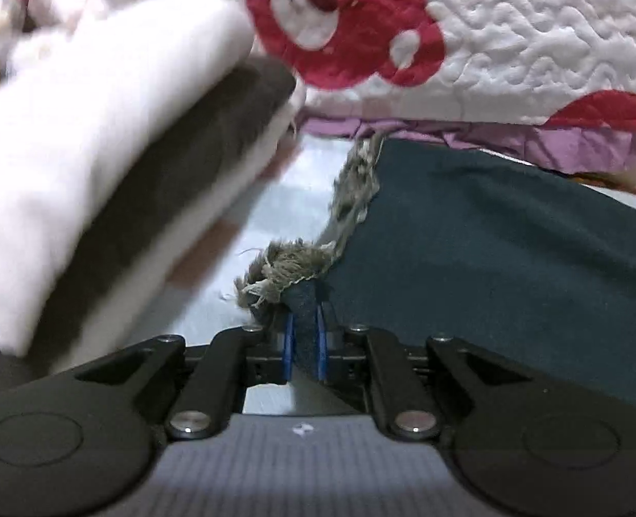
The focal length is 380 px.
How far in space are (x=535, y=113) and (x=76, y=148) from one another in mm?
362

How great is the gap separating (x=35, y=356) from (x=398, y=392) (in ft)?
0.525

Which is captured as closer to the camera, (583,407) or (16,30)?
(583,407)

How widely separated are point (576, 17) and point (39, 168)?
1.292 ft

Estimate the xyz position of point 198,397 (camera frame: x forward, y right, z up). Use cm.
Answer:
(7.0, -2.3, -2.8)

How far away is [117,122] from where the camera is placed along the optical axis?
155 mm

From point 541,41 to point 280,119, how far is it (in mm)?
254

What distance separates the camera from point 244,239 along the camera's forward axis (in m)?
0.271

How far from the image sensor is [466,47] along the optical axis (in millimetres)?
288

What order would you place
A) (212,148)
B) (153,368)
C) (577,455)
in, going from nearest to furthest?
(577,455) < (153,368) < (212,148)

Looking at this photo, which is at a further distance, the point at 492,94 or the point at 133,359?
the point at 492,94

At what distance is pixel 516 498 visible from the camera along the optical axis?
42mm

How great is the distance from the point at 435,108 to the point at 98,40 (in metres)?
0.300

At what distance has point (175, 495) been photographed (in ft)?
0.148

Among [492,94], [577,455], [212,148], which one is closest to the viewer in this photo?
[577,455]

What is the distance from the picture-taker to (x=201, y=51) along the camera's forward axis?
206 millimetres

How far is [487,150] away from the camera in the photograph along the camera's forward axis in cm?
35.3

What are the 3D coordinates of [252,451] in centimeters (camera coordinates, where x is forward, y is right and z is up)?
(5.7, -1.0, -3.2)

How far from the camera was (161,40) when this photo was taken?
0.184 metres

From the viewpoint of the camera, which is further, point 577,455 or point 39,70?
point 39,70

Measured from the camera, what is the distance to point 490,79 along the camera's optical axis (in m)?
0.298

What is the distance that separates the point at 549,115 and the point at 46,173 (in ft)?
1.265

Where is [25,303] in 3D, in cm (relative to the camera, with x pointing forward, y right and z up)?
(12.1, -11.6, -2.1)
